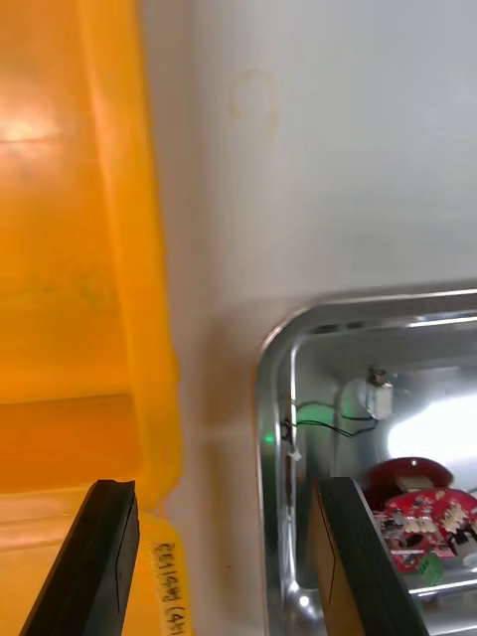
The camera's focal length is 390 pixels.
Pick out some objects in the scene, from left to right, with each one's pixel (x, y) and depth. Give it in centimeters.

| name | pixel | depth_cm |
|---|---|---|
| orange plastic bin | [88, 372] | 21.3 |
| silver metal tray | [311, 425] | 23.9 |
| small motor with wires | [376, 396] | 22.4 |
| dark red round disc | [381, 485] | 25.9 |
| red circuit board | [413, 525] | 25.1 |

